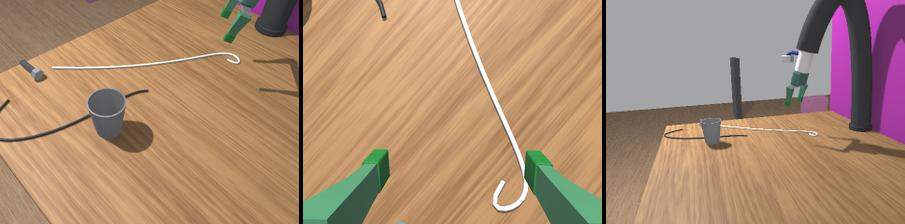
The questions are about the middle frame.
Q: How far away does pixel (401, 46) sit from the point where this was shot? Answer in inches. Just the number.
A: 11.2
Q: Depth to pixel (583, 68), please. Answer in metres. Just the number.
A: 0.278
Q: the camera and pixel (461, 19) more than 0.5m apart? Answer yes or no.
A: No.
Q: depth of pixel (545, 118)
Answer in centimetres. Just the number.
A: 27.5
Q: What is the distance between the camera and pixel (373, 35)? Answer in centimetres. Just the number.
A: 28.7
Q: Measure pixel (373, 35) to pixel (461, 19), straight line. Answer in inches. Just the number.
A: 4.3
